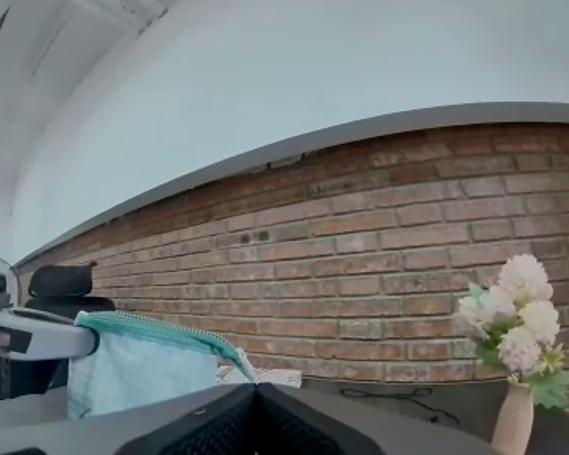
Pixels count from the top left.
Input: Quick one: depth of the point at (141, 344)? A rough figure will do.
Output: 16 centimeters
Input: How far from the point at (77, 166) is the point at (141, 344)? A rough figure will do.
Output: 172 centimeters
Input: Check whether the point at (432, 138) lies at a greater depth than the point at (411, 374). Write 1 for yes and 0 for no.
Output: 1
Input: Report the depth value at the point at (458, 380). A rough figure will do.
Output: 46 centimeters
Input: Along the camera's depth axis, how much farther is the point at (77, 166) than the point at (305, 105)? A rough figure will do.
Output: 60 centimeters
